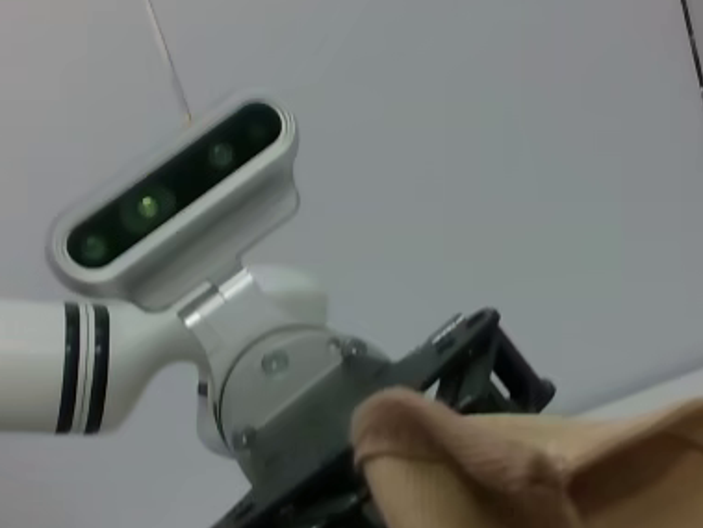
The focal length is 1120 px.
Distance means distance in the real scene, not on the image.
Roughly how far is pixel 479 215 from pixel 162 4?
28.5 cm

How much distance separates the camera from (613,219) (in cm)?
90.5

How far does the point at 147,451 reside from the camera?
0.858 metres

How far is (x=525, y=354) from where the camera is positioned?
2.989ft

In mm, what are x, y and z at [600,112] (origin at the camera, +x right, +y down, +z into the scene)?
(197, -121, 887)

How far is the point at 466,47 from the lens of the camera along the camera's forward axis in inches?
33.76

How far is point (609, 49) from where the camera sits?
2.883 ft

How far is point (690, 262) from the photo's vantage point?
92.4 cm

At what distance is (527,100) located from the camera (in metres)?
0.874

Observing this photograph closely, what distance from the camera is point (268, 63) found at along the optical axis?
2.731 ft

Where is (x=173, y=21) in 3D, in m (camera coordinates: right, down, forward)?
(-0.127, -0.173, 0.815)

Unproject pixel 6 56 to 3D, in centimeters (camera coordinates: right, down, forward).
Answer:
(-23.9, -14.4, 80.1)

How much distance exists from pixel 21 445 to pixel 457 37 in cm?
44.5

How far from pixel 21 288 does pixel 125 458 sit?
0.149m

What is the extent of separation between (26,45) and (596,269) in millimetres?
466

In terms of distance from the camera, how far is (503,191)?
883 mm

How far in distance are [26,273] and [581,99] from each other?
44.1 cm
